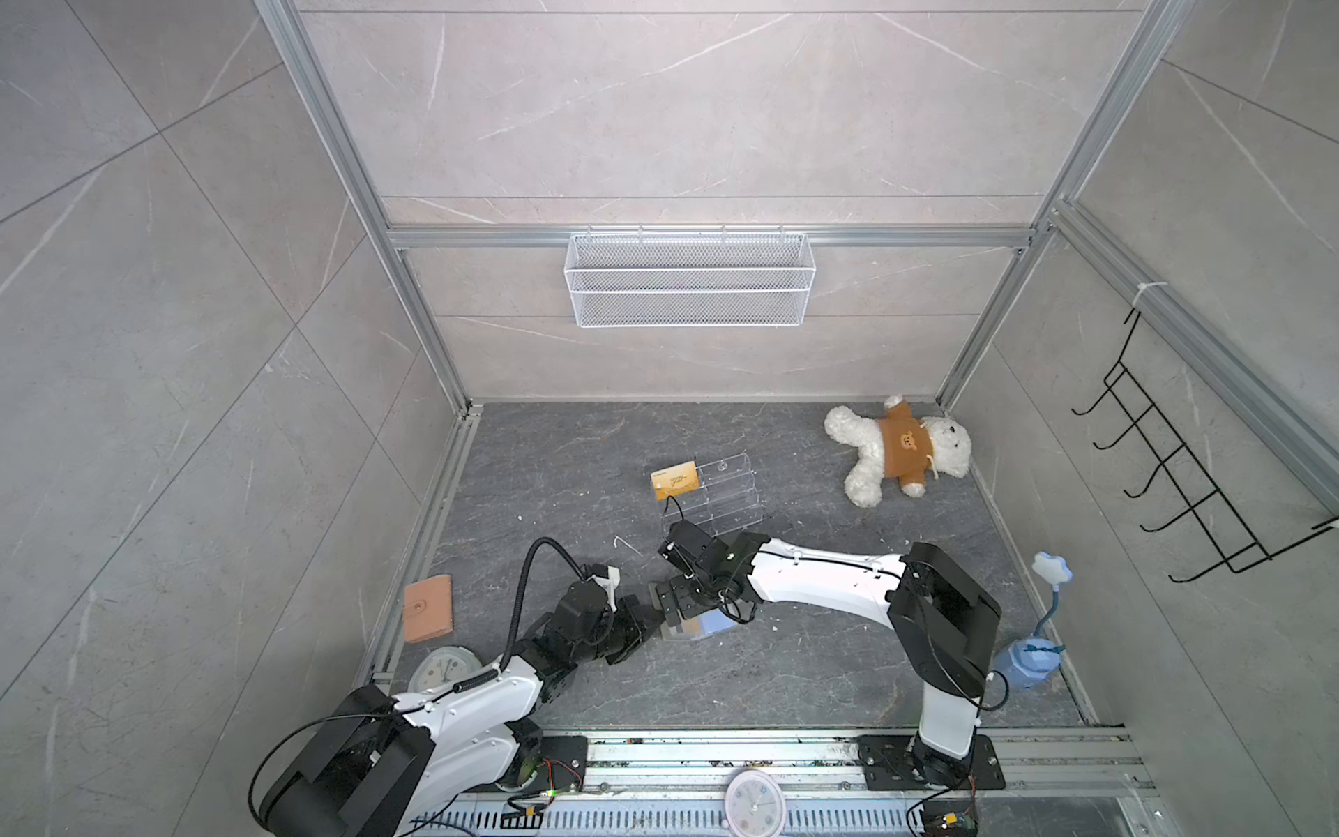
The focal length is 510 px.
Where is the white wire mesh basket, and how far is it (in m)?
(604, 288), 0.900 m
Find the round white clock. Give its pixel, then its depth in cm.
(754, 803), 70.0 cm
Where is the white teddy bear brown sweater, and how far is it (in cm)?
(906, 450), 104.5 cm
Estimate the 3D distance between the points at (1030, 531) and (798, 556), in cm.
69.1
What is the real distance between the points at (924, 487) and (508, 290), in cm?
93.7
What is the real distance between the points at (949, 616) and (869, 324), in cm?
75.9
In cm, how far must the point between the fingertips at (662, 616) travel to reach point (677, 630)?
3.5
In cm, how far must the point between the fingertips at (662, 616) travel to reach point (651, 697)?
12.5
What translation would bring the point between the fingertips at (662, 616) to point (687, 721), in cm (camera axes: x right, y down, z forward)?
4.1, 14.4, -6.1
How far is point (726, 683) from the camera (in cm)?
82.9
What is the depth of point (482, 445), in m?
1.152
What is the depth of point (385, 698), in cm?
46.7
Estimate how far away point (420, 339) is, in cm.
108.4
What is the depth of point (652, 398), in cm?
125.6
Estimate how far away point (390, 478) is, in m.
1.007
